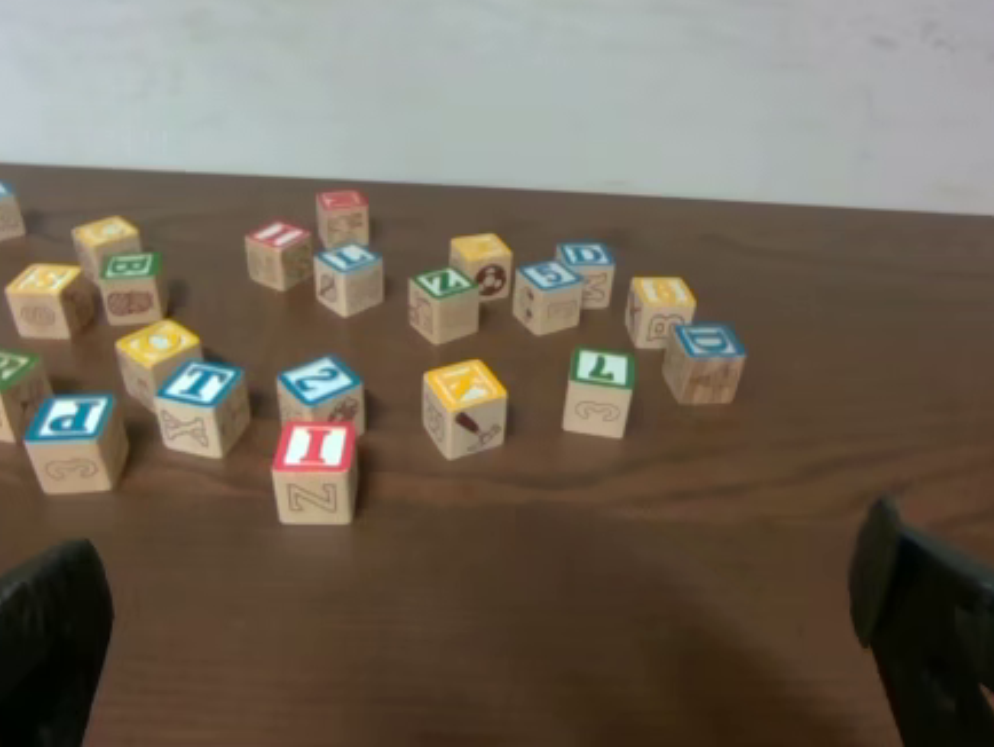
[request] The yellow block located at [466, 383] within 14in of the fingers' ends?
[reply] yes
